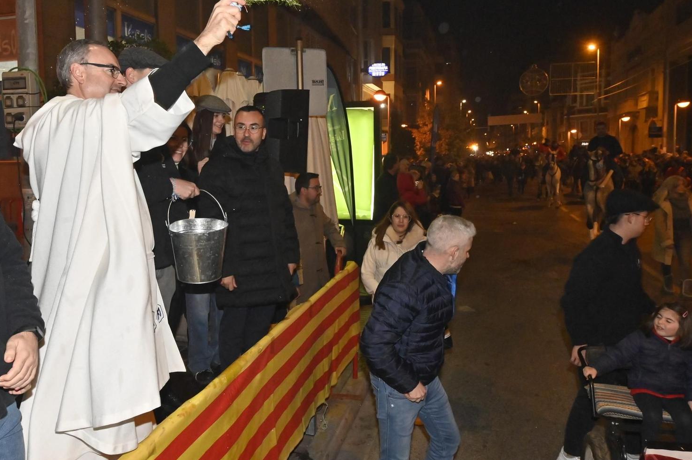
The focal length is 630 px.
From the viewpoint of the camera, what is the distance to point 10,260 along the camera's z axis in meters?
2.31

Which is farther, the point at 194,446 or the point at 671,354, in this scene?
the point at 671,354

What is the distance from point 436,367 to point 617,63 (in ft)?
202

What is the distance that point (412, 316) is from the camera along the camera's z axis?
11.5 feet

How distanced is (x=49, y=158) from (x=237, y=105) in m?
5.33

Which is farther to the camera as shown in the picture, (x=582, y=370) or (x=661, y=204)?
(x=661, y=204)

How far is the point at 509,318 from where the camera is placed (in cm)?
902

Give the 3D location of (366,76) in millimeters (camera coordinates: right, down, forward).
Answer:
(788, -5988, 24541)

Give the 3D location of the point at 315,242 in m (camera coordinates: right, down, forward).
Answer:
(-0.32, 0.13, 6.55)

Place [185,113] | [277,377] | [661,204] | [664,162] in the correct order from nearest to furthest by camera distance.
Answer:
1. [185,113]
2. [277,377]
3. [661,204]
4. [664,162]

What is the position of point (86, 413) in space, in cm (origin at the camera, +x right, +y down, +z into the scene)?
(-97, 68, 232)

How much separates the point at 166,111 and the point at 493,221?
63.1ft

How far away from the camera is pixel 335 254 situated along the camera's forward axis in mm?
8026

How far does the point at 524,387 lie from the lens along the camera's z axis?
6481 millimetres

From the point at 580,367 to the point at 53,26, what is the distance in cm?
970

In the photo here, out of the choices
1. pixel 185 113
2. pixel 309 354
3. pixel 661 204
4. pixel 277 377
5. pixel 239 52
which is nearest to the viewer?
pixel 185 113

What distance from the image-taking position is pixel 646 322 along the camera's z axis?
4433 mm

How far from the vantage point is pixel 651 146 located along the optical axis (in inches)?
1762

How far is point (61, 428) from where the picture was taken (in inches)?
91.1

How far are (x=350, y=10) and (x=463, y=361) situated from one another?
2530 centimetres

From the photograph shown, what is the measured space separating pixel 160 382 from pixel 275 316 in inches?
138

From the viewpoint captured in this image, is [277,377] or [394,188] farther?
[394,188]

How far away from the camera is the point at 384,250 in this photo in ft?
20.6
